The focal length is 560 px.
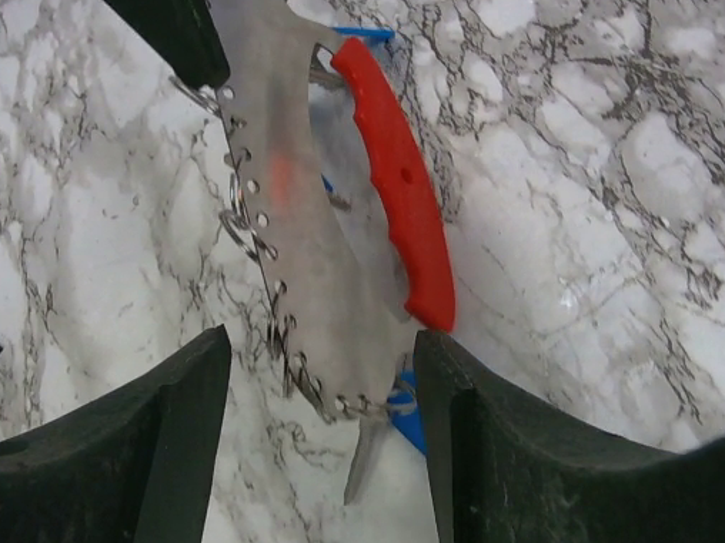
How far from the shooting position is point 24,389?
0.905 feet

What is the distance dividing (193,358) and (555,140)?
0.156 metres

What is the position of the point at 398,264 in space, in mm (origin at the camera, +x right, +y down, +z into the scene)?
(14, -3, 220)

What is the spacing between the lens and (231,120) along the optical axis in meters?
0.156

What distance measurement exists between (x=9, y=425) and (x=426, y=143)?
0.245 metres

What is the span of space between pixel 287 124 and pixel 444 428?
0.341 feet

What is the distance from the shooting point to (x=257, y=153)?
16.0 centimetres

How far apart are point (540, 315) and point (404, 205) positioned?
0.061m

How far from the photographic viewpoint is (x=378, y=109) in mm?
204

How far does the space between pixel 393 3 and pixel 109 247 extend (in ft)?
0.585

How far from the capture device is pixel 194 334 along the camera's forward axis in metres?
0.247

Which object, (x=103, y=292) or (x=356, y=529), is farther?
(x=103, y=292)

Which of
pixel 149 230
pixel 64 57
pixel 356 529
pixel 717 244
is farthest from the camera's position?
pixel 64 57

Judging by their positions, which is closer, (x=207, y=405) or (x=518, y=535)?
(x=518, y=535)

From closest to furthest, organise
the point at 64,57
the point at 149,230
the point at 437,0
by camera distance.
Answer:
1. the point at 437,0
2. the point at 149,230
3. the point at 64,57

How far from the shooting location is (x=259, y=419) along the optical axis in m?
0.226

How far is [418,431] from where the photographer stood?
0.636ft

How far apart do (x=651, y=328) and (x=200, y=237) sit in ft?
0.613

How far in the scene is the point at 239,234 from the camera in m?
0.249

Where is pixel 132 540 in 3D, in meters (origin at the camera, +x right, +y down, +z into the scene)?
(-0.032, 0.038, 0.077)

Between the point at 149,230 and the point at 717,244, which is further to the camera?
the point at 149,230

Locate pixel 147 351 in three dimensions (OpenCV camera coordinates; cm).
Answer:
(-9.8, 3.6, 25.4)

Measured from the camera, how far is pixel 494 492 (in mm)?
76
